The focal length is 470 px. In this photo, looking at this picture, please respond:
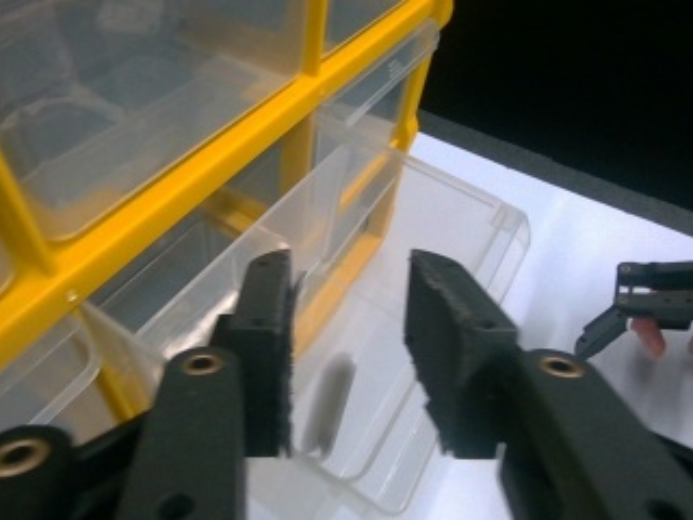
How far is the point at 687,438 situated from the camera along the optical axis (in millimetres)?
348

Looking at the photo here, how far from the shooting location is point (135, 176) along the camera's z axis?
4.89 inches

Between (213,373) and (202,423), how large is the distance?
0.010 metres

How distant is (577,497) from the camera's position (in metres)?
0.054

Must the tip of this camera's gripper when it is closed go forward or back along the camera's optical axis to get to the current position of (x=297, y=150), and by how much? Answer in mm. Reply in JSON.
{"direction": "forward", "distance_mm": 79}

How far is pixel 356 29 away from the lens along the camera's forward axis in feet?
0.679

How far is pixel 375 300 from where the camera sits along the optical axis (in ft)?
1.268

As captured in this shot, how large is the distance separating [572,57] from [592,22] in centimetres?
6.8

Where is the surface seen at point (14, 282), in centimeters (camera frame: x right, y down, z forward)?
(-7.5, 0.5, 10.0)

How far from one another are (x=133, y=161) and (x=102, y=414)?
89 mm

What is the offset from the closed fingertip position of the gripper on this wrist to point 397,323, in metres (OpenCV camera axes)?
(0.039, 0.043, 0.264)

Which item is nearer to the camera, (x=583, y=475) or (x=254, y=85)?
(x=583, y=475)

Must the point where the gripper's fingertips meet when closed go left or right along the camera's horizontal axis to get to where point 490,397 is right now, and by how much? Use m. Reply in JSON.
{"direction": "right", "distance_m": 0.023}

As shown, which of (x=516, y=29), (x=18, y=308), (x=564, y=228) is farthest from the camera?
(x=516, y=29)

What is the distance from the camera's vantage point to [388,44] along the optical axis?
22.2 centimetres

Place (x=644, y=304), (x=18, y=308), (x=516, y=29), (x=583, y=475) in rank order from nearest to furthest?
(x=583, y=475), (x=18, y=308), (x=644, y=304), (x=516, y=29)

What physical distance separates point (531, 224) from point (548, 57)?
694mm

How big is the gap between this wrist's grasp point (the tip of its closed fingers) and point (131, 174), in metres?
0.067

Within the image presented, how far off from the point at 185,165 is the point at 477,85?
3.629ft

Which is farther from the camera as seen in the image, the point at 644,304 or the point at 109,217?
the point at 644,304

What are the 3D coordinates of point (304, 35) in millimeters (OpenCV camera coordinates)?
(-16, -82, 171)

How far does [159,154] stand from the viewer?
13.0 cm

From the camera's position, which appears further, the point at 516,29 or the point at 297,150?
the point at 516,29

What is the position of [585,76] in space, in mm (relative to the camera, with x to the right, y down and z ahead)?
(480, -369, 982)

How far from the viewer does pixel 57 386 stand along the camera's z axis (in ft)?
0.377

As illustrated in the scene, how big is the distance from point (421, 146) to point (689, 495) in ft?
1.642

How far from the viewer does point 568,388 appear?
0.067 metres
